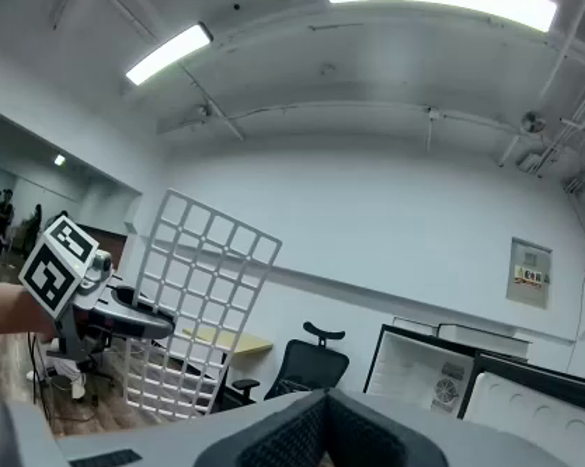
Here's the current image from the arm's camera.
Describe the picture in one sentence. A fisheye view of a white-walled room shows a pale grid rack, a device with a black-and-white marker cube near an arm at the left, a black office chair and a yellowish table.
camera to the point at (434, 369) distance pls
Use cm. Roughly is fine. Don't use digits. fifty-five centimetres
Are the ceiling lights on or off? The ceiling lights are on.
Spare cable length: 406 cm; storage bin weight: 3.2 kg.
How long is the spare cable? 406 cm
Please report the distance between the lens and the spot at (473, 355). Use cm. Roughly is fine. Don't use digits. thirty-two centimetres
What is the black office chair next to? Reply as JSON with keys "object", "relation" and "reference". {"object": "black office chair", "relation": "next to", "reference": "yellowish table"}
whats closer to the camera the spot at (216, 121) or the spot at (251, 96) the spot at (251, 96)
the spot at (474, 365) further from lens than the spot at (310, 216)
Yes or no? no
